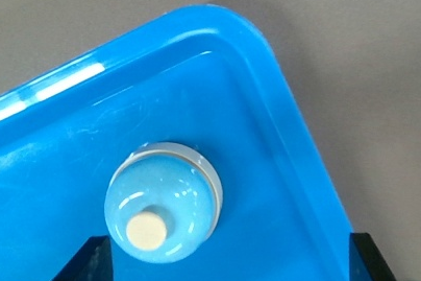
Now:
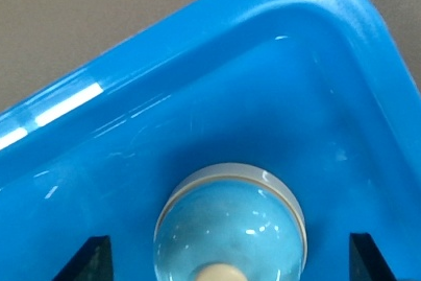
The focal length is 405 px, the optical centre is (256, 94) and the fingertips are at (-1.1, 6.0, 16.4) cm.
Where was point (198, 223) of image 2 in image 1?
[136, 184]
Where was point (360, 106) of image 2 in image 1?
[259, 111]
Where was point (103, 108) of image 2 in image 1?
[79, 94]
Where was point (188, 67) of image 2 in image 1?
[137, 71]
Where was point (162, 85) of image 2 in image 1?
[119, 82]
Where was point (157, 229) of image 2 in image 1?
[110, 186]
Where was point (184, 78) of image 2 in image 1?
[136, 78]
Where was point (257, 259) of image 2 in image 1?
[176, 211]
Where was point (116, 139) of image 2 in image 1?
[84, 119]
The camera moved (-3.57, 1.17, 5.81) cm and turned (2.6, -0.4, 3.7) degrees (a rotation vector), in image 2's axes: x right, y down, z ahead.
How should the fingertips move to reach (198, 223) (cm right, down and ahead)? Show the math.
In image 1: (136, 184)
Lens distortion: small
Without the rotation = (136, 184) rotated by (-2.6, 0.4, -3.7) degrees = (144, 211)
Shift in x = 144 - 198 = -54 px
Pixels from centre = 144 - 256 = -112 px
Depth = (focal length * move right - pixels from centre * move ahead) / shift = (405 * (-3.57) - (-112) * 5.81) / (-54) = (-1445.85 - (-650.72)) / (-54) = -795.13 / (-54) = 14.7 cm
Right of the camera = (x - centre x) * depth / focal length = (198 - 256) * 14.7 / 405 = -2.1 cm
Down from the camera = (y - centre y) * depth / focal length = (223 - 94) * 14.7 / 405 = 4.7 cm
From the fingertips = (right, down, depth) - fingertips = (-2.1, 4.7, 14.7) - (-1.1, 6.0, 16.4) = (-1.0, -1.3, -1.7) cm
Is that point where the fingertips would close? maybe
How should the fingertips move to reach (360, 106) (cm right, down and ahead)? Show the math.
In image 1: (259, 111)
Lens distortion: small
Without the rotation = (259, 111) rotated by (-2.6, 0.4, -3.7) degrees = (264, 129)
Shift in x = 264 - 360 = -96 px
Pixels from centre = 264 - 256 = 8 px
Depth = (focal length * move right - pixels from centre * move ahead) / shift = (405 * (-3.57) - 8 * 5.81) / (-96) = (-1445.85 - 46.48) / (-96) = -1492.33 / (-96) = 15.5 cm
Right of the camera = (x - centre x) * depth / focal length = (360 - 256) * 15.5 / 405 = 4.0 cm
Down from the camera = (y - centre y) * depth / focal length = (106 - 94) * 15.5 / 405 = 0.5 cm
From the fingertips = (right, down, depth) - fingertips = (4.0, 0.5, 15.5) - (-1.1, 6.0, 16.4) = (5.1, -5.5, -0.9) cm
Is that point where the fingertips would close? no
